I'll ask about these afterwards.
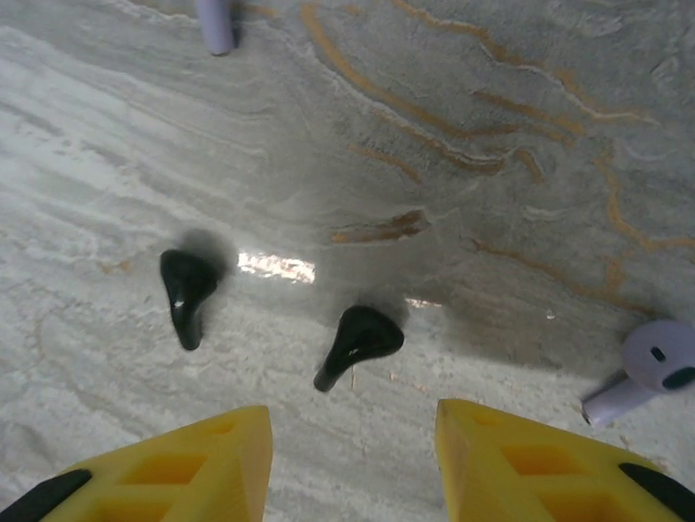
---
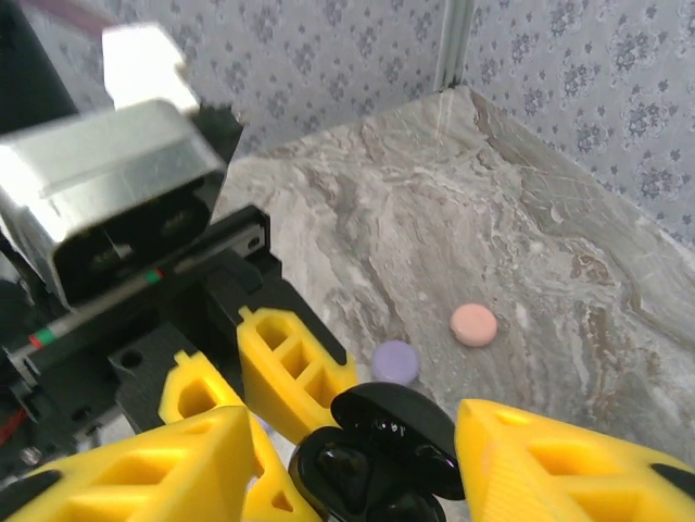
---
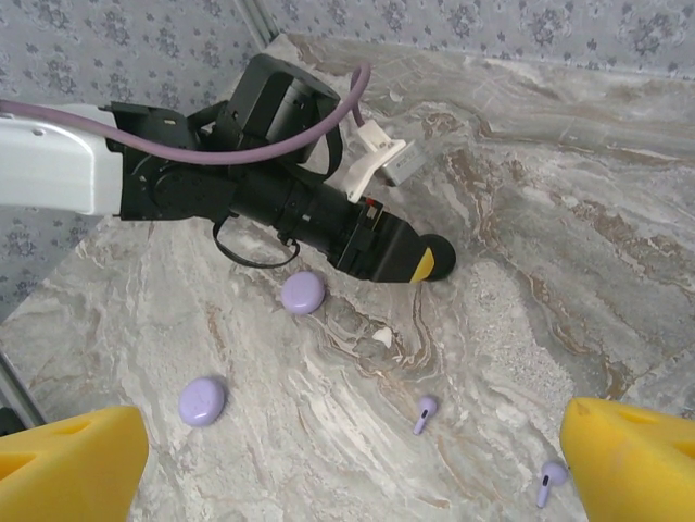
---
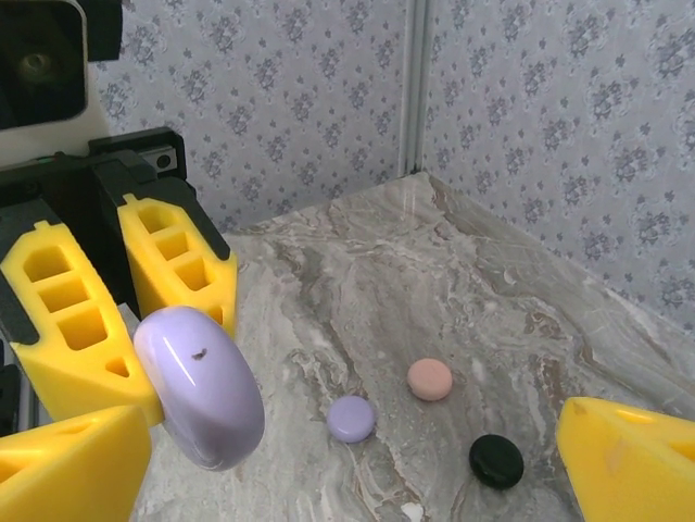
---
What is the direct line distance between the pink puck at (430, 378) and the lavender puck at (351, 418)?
9.9 cm.
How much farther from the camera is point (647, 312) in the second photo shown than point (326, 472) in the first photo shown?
34.5 cm.
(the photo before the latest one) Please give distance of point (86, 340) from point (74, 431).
56.2 cm.
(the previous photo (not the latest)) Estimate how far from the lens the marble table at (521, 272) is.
40.8 cm.
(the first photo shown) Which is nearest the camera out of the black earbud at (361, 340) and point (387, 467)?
The black earbud at (361, 340).
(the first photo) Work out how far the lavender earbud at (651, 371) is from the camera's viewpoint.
8.5 cm.
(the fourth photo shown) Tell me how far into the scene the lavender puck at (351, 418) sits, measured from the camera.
43.0 cm.
